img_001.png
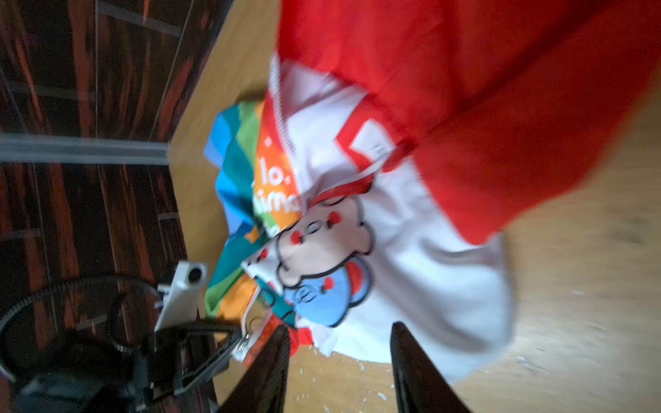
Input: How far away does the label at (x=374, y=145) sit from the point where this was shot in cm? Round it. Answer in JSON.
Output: {"answer_cm": 20}
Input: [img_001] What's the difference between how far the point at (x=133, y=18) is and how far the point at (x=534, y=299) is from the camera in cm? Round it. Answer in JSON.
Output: {"answer_cm": 22}
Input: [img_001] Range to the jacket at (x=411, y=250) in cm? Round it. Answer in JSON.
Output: {"answer_cm": 17}
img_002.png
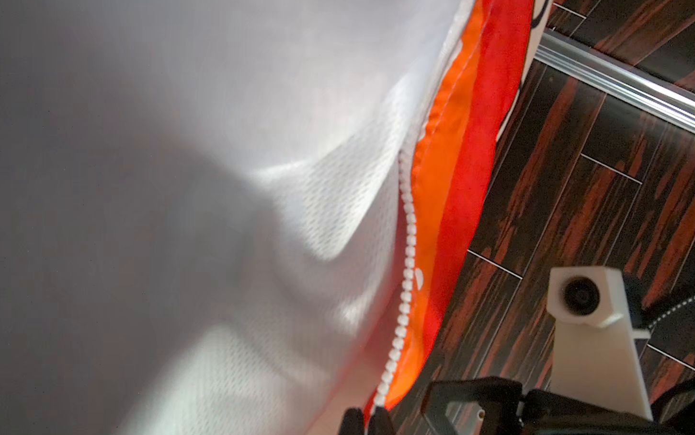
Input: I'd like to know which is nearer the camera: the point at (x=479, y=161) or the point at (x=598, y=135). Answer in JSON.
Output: {"answer": "point at (x=479, y=161)"}
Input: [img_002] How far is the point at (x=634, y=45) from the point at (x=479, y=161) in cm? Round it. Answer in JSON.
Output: {"answer_cm": 57}
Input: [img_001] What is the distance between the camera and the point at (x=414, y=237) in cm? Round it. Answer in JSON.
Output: {"answer_cm": 17}
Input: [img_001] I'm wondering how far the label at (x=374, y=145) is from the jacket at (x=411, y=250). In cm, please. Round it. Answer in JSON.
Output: {"answer_cm": 9}
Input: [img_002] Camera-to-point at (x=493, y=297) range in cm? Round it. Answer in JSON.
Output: {"answer_cm": 54}
